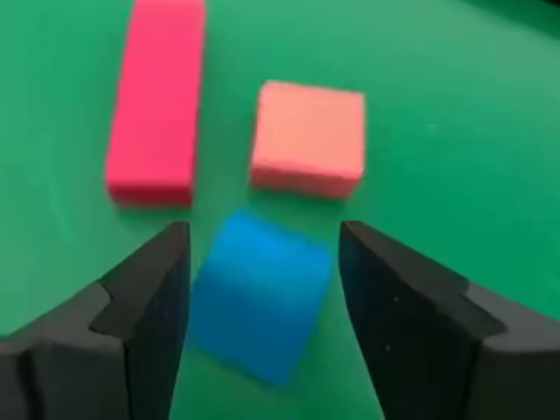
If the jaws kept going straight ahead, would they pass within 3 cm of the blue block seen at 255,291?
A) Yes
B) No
A) Yes
